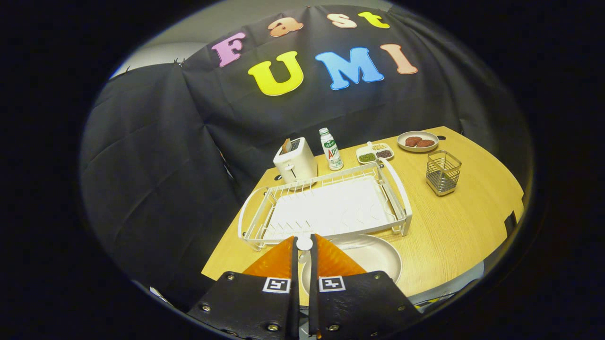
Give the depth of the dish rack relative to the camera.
17 inches or so.
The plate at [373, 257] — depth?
Estimated at 9 inches.
